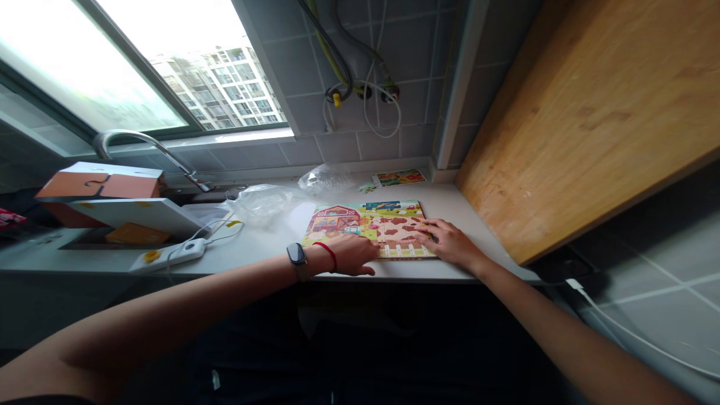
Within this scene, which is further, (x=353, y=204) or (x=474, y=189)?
(x=353, y=204)

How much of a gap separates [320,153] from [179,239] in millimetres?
614

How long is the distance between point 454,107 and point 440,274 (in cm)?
50.0

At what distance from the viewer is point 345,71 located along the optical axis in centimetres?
44.3

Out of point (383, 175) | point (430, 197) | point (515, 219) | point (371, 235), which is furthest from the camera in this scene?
point (383, 175)

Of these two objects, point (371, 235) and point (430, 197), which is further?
point (430, 197)

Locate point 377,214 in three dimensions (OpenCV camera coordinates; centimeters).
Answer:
(4.9, 4.4, 51.8)

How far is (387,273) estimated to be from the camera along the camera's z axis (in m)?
0.375

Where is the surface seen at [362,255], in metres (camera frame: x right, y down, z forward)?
(0.003, 0.117, 0.316)

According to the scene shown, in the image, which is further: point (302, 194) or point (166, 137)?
point (166, 137)

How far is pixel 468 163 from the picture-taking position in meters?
0.519

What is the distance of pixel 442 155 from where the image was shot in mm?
559

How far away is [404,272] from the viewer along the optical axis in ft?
1.219

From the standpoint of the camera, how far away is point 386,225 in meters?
0.480

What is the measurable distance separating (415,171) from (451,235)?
16.05 inches

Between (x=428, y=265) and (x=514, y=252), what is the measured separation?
16.7 cm

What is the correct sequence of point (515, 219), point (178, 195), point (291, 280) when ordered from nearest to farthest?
1. point (291, 280)
2. point (515, 219)
3. point (178, 195)

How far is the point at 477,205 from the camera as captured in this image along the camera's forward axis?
0.473 m

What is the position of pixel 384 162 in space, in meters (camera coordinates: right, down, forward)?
(0.094, -0.207, 0.715)

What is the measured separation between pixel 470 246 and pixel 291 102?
2.297 feet

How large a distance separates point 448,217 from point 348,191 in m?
0.341

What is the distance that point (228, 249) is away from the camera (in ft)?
1.713

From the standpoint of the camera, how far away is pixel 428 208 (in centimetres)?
52.3
